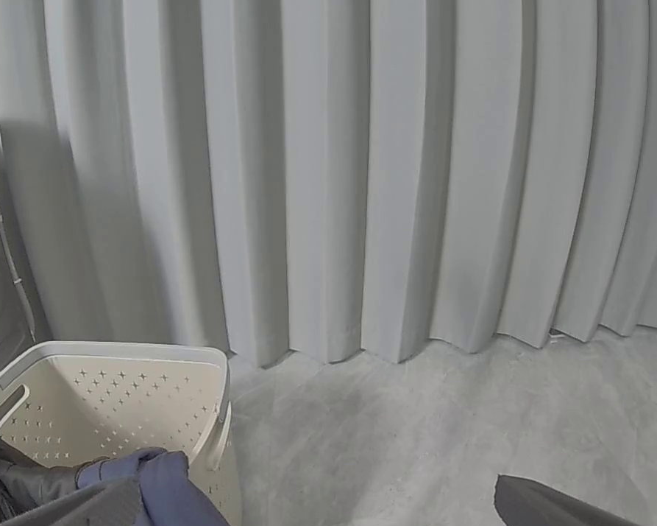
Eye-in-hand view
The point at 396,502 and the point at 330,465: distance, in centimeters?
Roughly 16.4 centimeters in a straight line.
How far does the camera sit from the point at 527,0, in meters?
0.775 meters.
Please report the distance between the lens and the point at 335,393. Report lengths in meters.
The depth is 0.987 meters.
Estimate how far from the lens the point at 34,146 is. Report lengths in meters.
It's 0.813 meters away.
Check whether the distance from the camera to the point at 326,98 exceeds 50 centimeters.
Yes
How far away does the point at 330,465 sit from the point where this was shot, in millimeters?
The point at 330,465 sits about 755 millimeters away.
